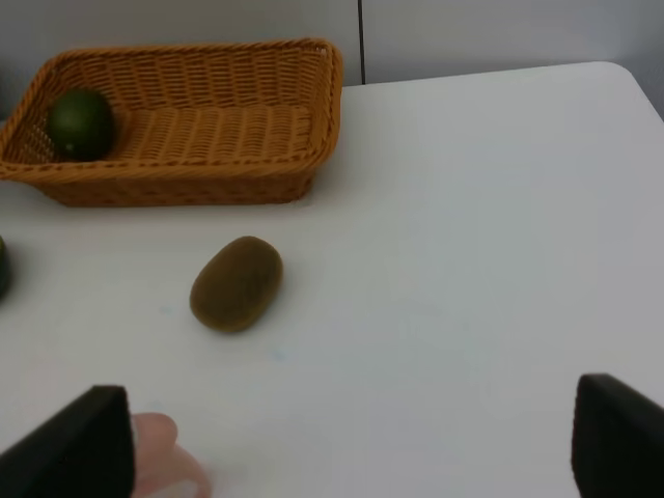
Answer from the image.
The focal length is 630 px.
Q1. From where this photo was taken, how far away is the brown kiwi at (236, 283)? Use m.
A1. About 0.455 m

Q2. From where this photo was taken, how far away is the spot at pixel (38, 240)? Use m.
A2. About 0.553 m

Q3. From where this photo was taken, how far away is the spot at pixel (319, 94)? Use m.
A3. About 0.604 m

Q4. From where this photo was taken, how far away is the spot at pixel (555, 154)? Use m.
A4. About 0.571 m

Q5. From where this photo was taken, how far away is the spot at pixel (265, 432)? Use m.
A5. About 0.411 m

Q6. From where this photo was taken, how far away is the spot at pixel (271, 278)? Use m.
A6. About 0.469 m

